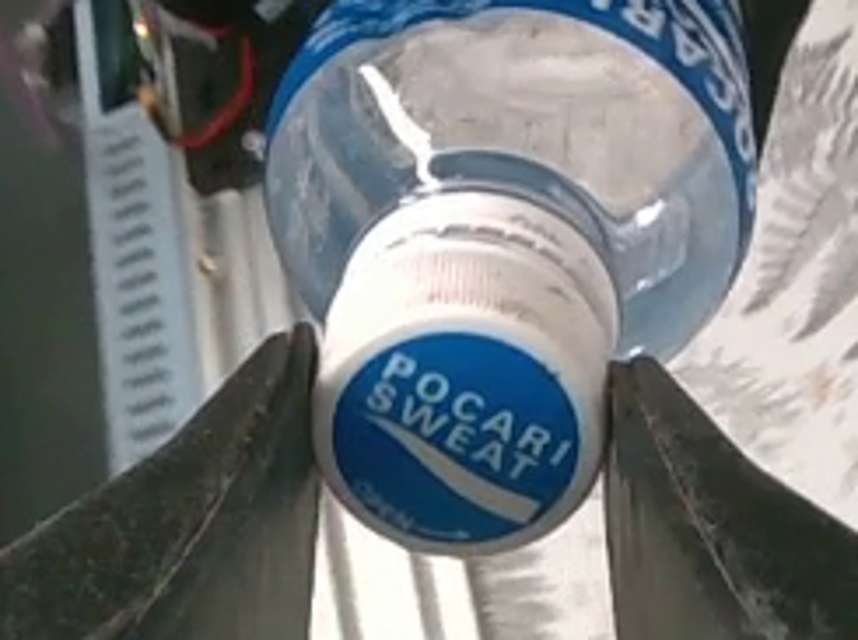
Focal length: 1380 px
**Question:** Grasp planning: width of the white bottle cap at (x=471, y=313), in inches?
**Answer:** about 1.1 inches

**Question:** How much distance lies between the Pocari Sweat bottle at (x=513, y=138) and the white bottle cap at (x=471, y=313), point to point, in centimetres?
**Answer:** about 3.6 centimetres

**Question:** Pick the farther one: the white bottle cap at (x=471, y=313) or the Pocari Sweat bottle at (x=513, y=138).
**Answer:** the Pocari Sweat bottle

